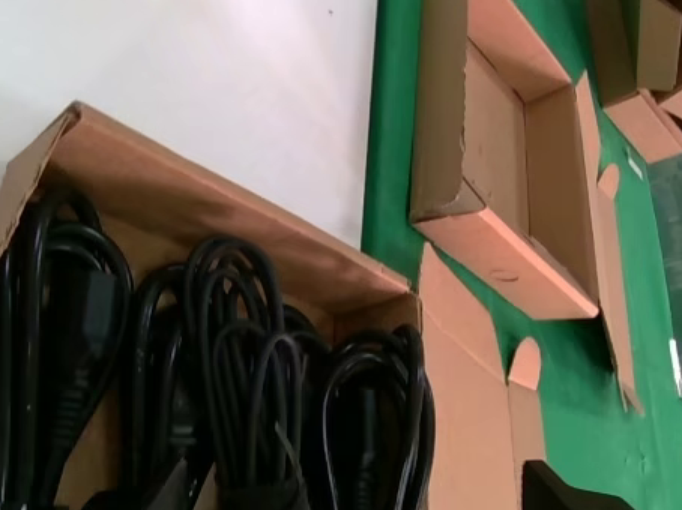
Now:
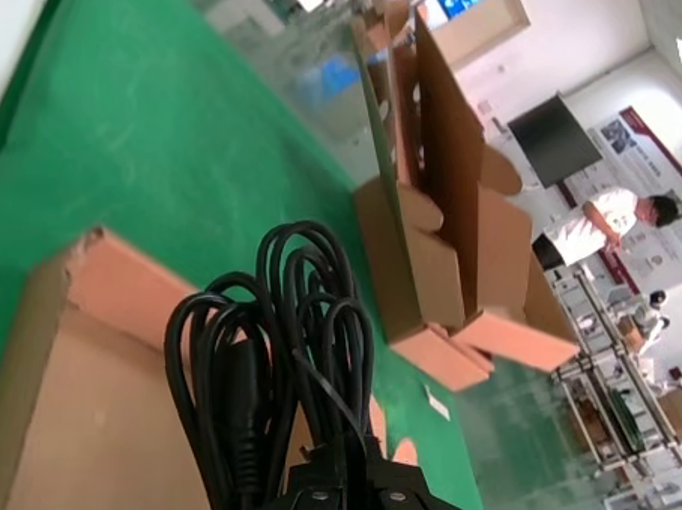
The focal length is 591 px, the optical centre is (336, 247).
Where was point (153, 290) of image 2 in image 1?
[491, 1]
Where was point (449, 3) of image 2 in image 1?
out of view
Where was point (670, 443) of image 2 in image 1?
out of view
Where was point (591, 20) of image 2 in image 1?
out of view
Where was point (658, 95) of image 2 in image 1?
out of view
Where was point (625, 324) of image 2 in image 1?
out of view
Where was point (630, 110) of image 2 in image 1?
out of view
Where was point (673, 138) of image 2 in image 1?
out of view
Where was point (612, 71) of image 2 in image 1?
out of view
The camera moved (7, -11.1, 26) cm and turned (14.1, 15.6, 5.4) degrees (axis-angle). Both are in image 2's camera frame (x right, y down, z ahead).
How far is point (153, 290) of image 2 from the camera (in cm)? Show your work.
In image 1: (491, 1)
Lens distortion: small
With the camera's turn undone = (491, 1) rotated by (-14.1, -15.6, -5.4) degrees = (307, 159)
Parallax in x = 307 − 153 = 154 px
Pixels from centre = 307 − 336 = -29 px
Depth = (focal length × move right − pixels from centre × move ahead) ÷ parallax = (591 × 7 − (-29) × 26) ÷ 154 = (4137 − (-754)) ÷ 154 = 4891 ÷ 154 = 31.8 cm
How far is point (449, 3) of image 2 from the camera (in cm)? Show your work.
In image 1: out of view, so can't triangulate
Depth ≈ 513.7 cm
